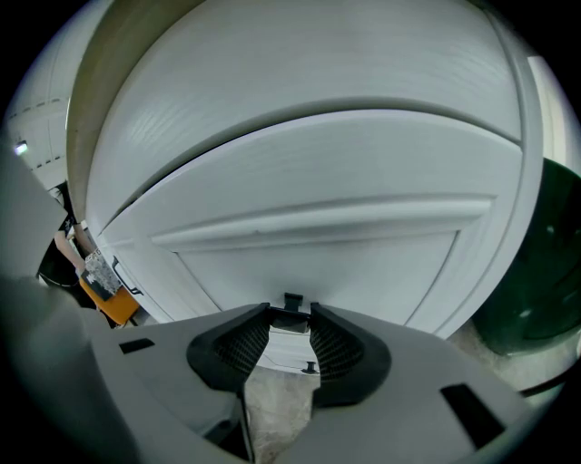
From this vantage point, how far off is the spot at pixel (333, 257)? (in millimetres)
Roughly 99 mm.
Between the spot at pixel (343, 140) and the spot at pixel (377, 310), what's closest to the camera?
The spot at pixel (343, 140).
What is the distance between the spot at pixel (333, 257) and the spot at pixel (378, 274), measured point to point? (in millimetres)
Roughly 42 mm.
